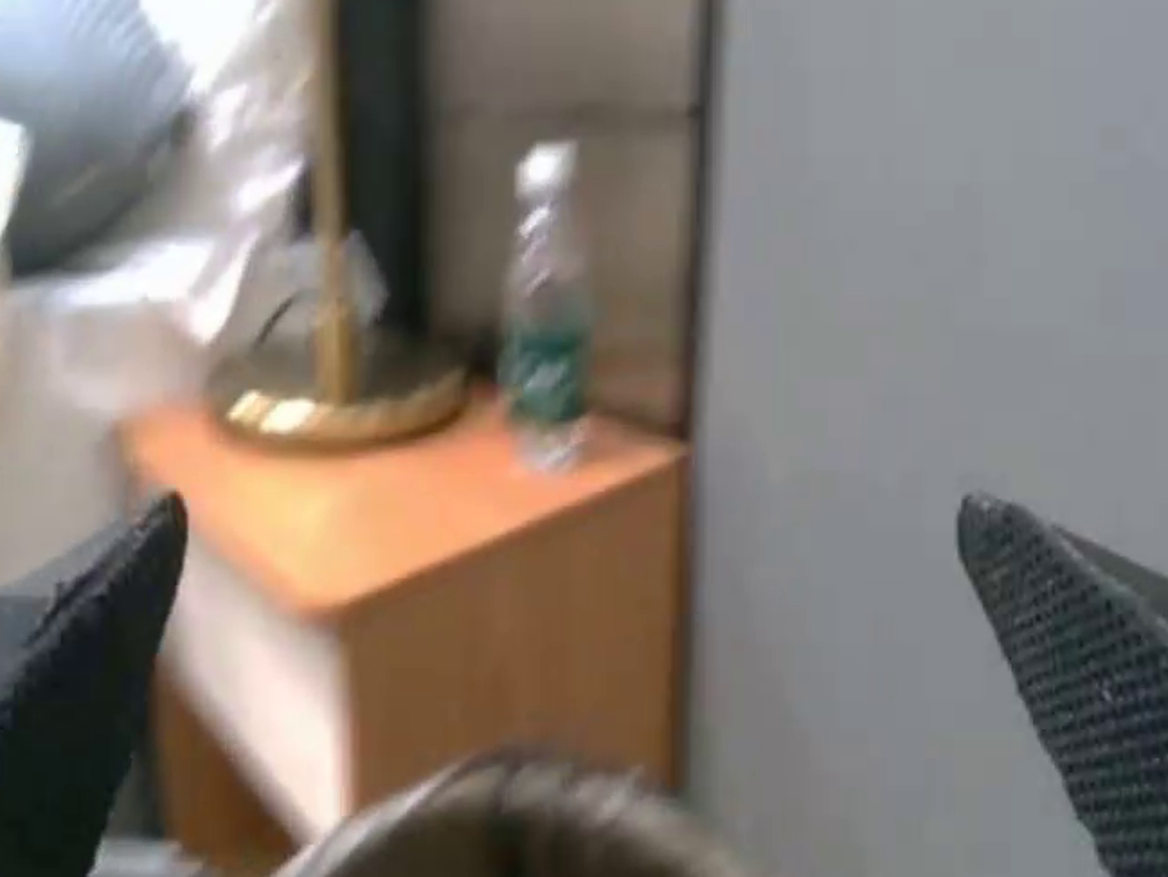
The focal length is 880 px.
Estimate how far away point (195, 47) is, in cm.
82.1
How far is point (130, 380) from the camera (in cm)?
78.9
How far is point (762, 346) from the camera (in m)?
0.64
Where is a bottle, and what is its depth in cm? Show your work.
Position in the image: (544, 362)
Endpoints: (507, 303), (591, 307)
Size in pixels = √((591 - 507)² + (307 - 303)²) = 84 px
Actual size ≈ 6.5 cm
Distance = focal length × actual size / size in pixels = 880 × 6.5 / 84 = 68.1 cm
